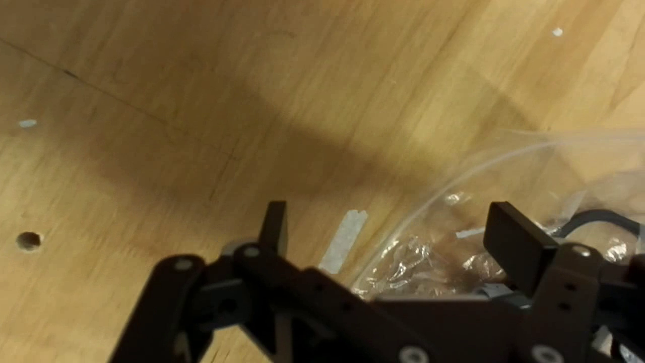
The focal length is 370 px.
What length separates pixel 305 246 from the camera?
0.706 ft

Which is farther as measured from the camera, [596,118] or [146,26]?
[596,118]

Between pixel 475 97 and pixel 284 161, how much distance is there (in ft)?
0.396

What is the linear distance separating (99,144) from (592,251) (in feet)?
0.682

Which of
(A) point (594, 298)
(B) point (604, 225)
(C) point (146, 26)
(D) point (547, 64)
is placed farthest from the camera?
(B) point (604, 225)

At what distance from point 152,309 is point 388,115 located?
161 millimetres

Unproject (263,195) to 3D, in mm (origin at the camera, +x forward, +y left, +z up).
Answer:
(204, 33, -7)

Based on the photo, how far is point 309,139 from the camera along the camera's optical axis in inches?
8.00

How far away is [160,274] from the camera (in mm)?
101

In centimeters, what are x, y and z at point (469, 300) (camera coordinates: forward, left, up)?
(9.6, -3.8, -3.0)

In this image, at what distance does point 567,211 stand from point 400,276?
0.411 feet

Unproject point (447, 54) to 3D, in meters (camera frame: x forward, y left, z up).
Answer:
(0.213, -0.071, 0.074)

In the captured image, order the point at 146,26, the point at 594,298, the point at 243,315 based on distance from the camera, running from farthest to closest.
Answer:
the point at 146,26 > the point at 243,315 > the point at 594,298

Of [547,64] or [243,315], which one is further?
[547,64]

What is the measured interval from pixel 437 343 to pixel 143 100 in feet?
0.552

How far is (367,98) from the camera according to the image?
0.207 meters

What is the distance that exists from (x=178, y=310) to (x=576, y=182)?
10.39 inches

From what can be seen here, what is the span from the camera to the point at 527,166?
23.9cm

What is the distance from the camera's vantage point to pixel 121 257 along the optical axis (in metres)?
0.192

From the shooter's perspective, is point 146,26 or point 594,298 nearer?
point 594,298

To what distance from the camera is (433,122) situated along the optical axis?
0.716 ft

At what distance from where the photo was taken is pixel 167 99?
18.3cm

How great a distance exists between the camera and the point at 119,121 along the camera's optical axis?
18.0 centimetres
